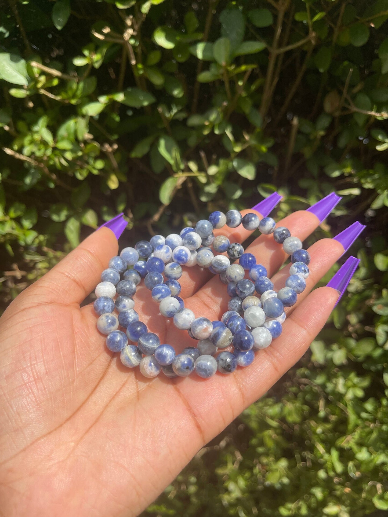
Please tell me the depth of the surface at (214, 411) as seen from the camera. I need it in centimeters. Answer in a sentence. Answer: The estimated depth of the surface at (214, 411) from the camera is 19.9 centimetres.
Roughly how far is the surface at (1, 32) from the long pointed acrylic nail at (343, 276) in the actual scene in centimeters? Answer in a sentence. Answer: distance from the surface at (1, 32) to the long pointed acrylic nail at (343, 276) is roughly 17.7 centimetres
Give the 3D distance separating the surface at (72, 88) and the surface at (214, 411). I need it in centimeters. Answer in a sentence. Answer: Between the surface at (72, 88) and the surface at (214, 411), the distance is 14.3 centimetres.
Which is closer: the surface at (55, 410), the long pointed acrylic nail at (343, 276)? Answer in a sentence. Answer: Of the surface at (55, 410) and the long pointed acrylic nail at (343, 276), the one in front from the camera's view is the surface at (55, 410).
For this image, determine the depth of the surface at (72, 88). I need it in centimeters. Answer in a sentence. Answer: From the lens, the surface at (72, 88) is about 20.6 centimetres away.
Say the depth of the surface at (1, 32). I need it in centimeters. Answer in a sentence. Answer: Seen from the camera, the surface at (1, 32) lies at a depth of 20.2 centimetres.
